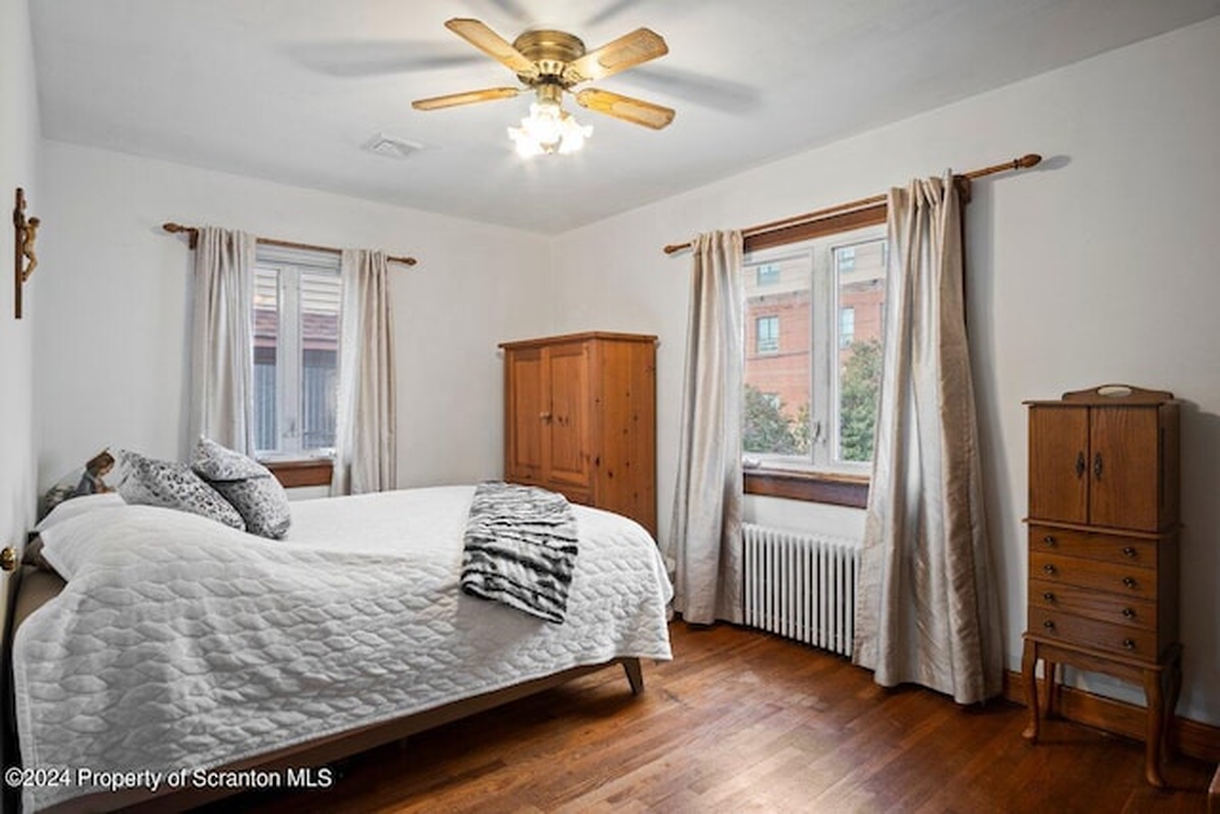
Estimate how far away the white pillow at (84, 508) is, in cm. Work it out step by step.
Edges: (36, 527), (121, 497)
Actual size ≈ 32.5 cm
Apparent size = √((121 - 36)² + (527 - 497)²) = 90 px
Focal length ≈ 670 px
Depth = focal length · actual size / apparent size = 670 · 32.5 / 90 = 241.9 cm
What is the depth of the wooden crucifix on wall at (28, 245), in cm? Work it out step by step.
Edges: (22, 188), (22, 318)
Actual size ≈ 36.4 cm
Apparent size = 318 - 188 = 130 px
Depth = focal length · actual size / apparent size = 670 · 36.4 / 130 = 187.6 cm
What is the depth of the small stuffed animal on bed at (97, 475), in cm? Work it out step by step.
Edges: (105, 449), (94, 494)
Actual size ≈ 20.3 cm
Apparent size = √((105 - 94)² + (494 - 449)²) = 46 px
Depth = focal length · actual size / apparent size = 670 · 20.3 / 46 = 295.7 cm
